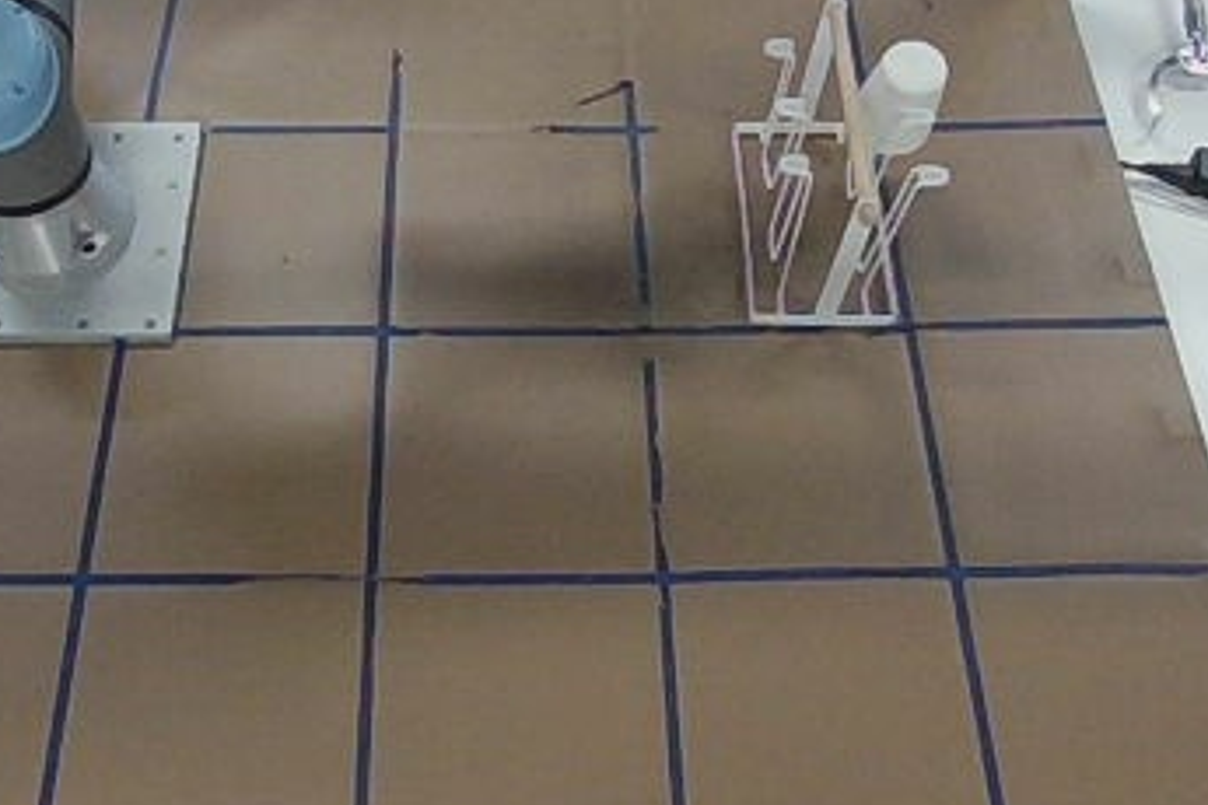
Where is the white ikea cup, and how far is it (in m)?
(905, 92), 1.116 m
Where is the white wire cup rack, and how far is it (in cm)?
(821, 218), 123.0 cm
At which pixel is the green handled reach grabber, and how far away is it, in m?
(1195, 54), 1.419 m
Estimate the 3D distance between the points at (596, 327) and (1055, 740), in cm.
50.7
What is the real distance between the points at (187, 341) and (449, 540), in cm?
31.2
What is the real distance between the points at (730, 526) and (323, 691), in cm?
35.9
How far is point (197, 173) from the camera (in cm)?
126.0
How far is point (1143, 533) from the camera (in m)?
1.072
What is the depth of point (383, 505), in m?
1.093
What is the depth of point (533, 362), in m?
1.166
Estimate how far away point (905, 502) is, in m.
1.089
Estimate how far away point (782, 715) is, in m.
1.003
